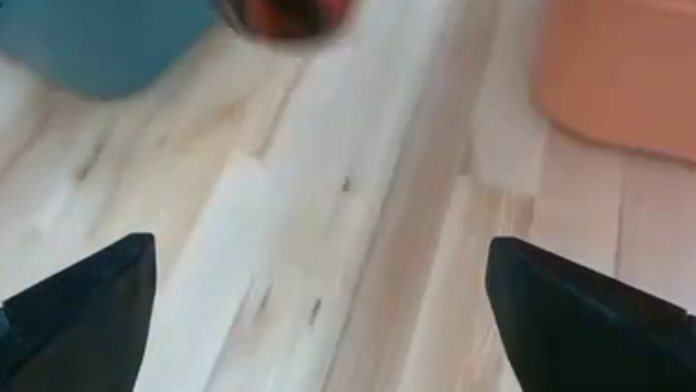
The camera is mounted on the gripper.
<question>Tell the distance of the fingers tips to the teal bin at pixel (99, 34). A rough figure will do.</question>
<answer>11in.</answer>
